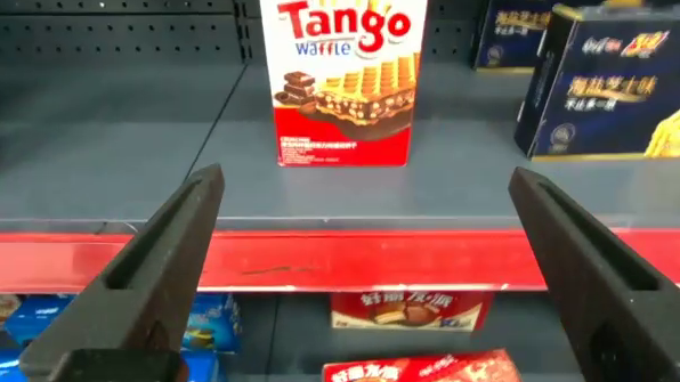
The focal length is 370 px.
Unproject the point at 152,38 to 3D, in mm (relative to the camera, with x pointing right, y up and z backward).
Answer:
(-230, 188, -456)

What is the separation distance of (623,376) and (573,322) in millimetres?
18

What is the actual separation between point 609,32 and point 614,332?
25.5 cm

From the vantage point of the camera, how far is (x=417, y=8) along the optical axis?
240 mm

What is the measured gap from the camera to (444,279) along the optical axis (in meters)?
0.256

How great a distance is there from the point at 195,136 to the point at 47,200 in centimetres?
12.0

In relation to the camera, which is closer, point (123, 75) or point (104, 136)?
point (104, 136)

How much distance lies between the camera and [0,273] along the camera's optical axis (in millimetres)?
258

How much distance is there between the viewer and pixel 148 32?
1.481ft

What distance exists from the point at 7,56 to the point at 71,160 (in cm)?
28.1

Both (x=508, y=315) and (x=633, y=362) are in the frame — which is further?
(x=508, y=315)

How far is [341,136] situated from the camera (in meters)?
0.295

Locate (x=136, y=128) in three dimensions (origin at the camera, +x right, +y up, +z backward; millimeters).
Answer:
(-190, 59, -349)

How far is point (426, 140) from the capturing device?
0.341 m

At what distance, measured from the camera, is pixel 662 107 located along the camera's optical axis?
0.283 metres

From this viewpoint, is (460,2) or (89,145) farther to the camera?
(460,2)

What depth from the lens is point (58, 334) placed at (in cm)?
6.4
